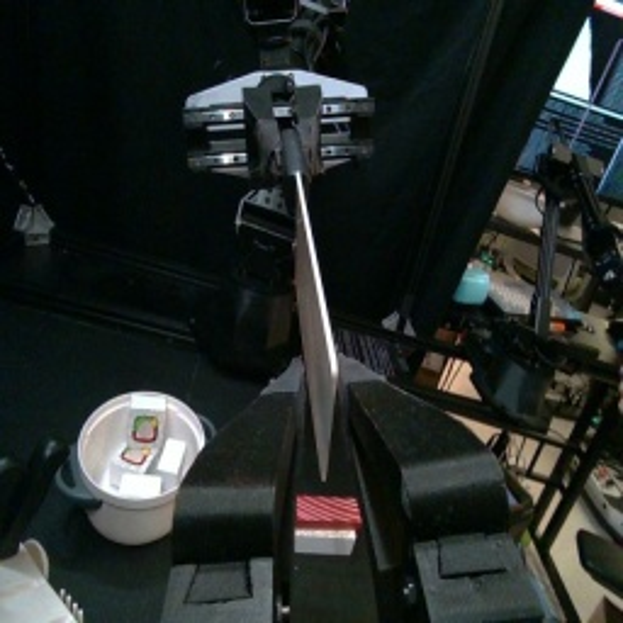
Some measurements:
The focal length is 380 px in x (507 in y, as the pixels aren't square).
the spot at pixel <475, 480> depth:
0.072 m.
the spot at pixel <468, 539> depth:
0.071 m.
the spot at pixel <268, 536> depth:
0.069 m.
